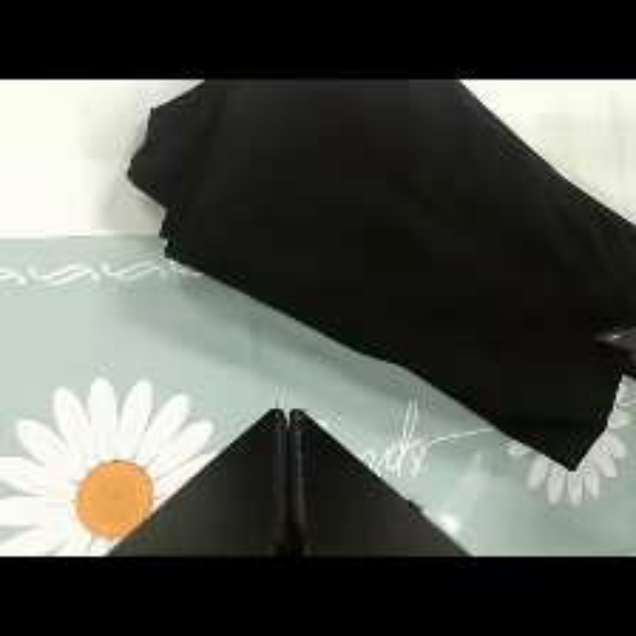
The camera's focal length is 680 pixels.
How far apart, point to point, are the point at column 114, row 458 and the point at column 421, row 432 (inches)? A rough figure will do. Best guess: 7 inches.
How far is the point at column 114, row 458 from me, looking through this camera (inches)? A rough figure will do. About 13 inches from the camera.
If I'm looking through this camera, how far away is the point at column 92, row 540 (inches)? A rough figure will do. The camera is 13 inches from the point at column 92, row 540.
Work out how far the point at column 398, row 342 is from the camera's viewpoint. Answer in inches. A rough figure will do. Around 16 inches.
the camera and the point at column 452, row 325 less than 7 inches apart? no
What's the range from the camera to the point at column 421, row 432 (inches)? A rough figure will do. 16 inches, roughly.
